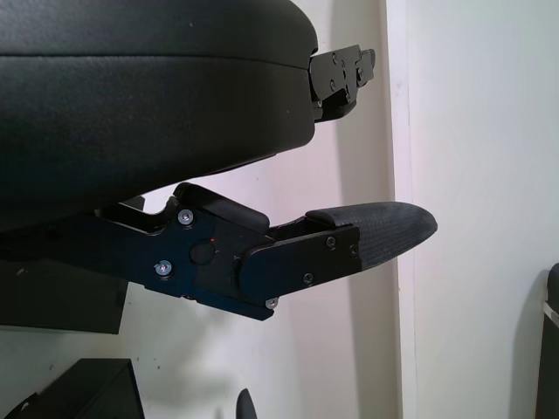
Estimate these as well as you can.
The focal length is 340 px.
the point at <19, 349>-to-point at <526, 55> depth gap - 30 centimetres.
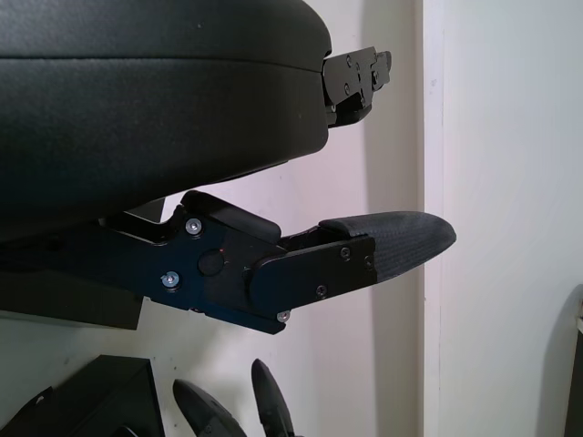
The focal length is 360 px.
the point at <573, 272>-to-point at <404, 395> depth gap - 9 centimetres.
